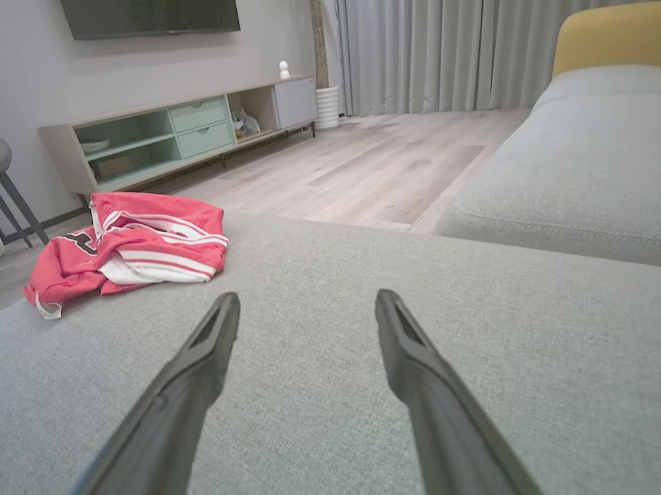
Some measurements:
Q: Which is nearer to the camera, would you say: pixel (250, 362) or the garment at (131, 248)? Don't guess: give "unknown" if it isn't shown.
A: Pixel (250, 362) sits closer.
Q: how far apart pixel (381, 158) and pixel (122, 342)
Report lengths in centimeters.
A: I get 211.6 centimetres.
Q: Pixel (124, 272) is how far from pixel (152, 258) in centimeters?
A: Looks like 3.7 centimetres.
